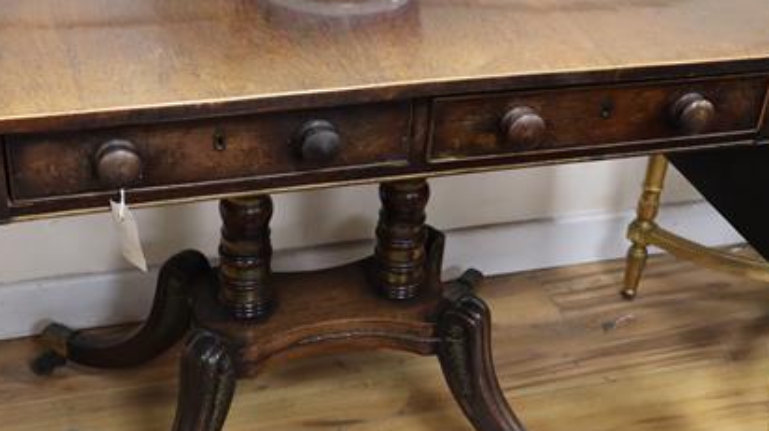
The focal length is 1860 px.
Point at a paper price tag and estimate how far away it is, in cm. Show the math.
Location: (127, 234)
Endpoints: (120, 193), (140, 269)
Span in pixels = √((140 − 120)² + (269 − 193)²) = 79 px
Actual span ≈ 7.9 cm
Distance = focal length × actual span / span in pixels = 1860 × 7.9 / 79 = 186.0 cm
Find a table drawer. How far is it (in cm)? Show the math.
Location: (208, 152)
Endpoints: (10, 170), (409, 133)
Span in pixels = √((409 − 10)² + (170 − 133)²) = 401 px
Actual span ≈ 39.9 cm
Distance = focal length × actual span / span in pixels = 1860 × 39.9 / 401 = 185.1 cm
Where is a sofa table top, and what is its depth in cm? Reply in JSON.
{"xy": [269, 40], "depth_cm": 189.8}
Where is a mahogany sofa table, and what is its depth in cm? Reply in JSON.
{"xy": [335, 101], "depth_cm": 183.1}
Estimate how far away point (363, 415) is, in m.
2.616
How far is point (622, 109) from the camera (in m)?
1.966
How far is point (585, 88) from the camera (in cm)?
193.5
